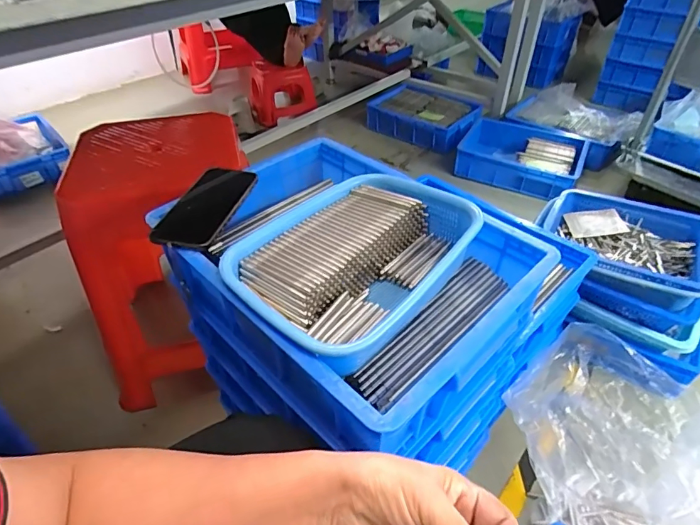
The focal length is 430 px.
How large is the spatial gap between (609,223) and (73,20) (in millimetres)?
1000

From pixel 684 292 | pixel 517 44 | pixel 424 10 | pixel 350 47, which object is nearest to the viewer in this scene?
pixel 684 292

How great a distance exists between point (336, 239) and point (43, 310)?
0.926m

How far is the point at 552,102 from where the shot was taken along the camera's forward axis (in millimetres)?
1771

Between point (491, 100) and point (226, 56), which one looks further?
point (226, 56)

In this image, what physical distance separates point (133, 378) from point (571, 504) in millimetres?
802

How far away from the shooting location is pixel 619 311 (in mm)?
866

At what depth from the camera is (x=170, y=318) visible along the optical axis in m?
1.173

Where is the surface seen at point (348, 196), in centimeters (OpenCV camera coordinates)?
(-0.3, -8.9, 59.0)

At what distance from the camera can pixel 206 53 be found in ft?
6.771

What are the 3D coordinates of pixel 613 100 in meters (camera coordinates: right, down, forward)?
(1.179, -0.726, 1.941)

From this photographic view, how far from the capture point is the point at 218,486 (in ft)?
0.958

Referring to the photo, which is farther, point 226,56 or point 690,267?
point 226,56

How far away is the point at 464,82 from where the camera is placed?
2307 mm

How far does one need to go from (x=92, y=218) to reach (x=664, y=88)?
1416mm

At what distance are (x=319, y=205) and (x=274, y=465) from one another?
1.138 feet

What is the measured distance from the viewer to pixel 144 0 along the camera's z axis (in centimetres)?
48.5

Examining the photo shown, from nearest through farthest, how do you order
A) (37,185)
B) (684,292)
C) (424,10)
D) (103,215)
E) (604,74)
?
(103,215)
(684,292)
(37,185)
(604,74)
(424,10)

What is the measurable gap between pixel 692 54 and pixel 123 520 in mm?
1519

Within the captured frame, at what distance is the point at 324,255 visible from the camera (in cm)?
49.7

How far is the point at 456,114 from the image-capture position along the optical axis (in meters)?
1.808

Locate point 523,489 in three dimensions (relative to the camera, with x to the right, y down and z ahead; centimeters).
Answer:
(31.2, 40.7, 77.9)

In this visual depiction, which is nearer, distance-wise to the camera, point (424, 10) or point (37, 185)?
point (37, 185)
